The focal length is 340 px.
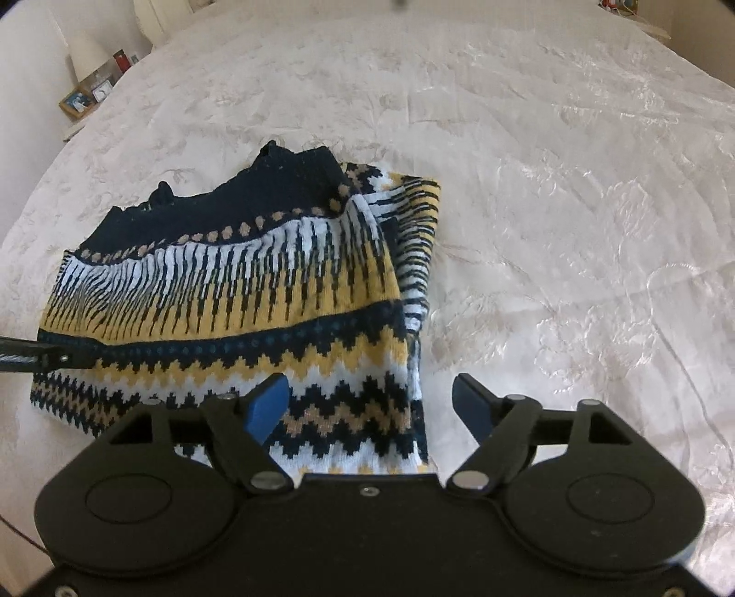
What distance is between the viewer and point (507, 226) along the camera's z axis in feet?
0.781

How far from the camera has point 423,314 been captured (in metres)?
0.208

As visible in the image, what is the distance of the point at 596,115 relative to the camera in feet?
0.908

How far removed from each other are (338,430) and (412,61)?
49.9 centimetres

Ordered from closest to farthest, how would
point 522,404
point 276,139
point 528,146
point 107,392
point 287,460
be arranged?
1. point 522,404
2. point 287,460
3. point 107,392
4. point 528,146
5. point 276,139

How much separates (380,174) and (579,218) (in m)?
0.169

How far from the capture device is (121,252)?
0.292 m

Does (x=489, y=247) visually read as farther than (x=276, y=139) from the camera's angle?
No

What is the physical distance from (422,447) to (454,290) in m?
0.104

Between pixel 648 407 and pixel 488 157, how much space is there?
24.0cm

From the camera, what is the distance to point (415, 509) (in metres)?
0.050

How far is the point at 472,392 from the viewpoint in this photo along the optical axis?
0.117m

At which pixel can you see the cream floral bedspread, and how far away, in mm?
(574, 206), 229 mm

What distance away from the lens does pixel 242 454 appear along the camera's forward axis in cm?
6.5

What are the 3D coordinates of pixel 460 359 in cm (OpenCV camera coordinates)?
(5.3, 3.2, 20.0)

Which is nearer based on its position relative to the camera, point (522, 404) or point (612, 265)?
point (522, 404)

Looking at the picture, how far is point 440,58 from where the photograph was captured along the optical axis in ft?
1.343

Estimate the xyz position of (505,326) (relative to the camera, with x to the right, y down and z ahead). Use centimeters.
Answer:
(8.4, 1.2, 20.5)
